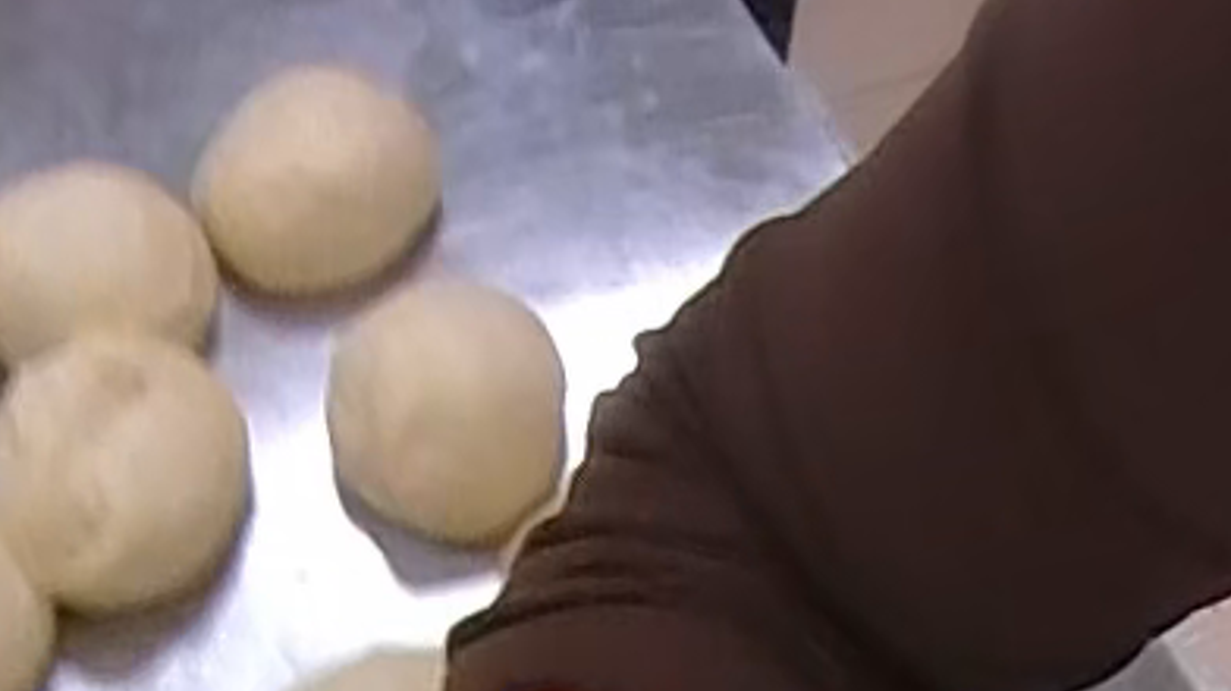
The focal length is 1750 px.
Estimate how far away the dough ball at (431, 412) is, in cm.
47.0
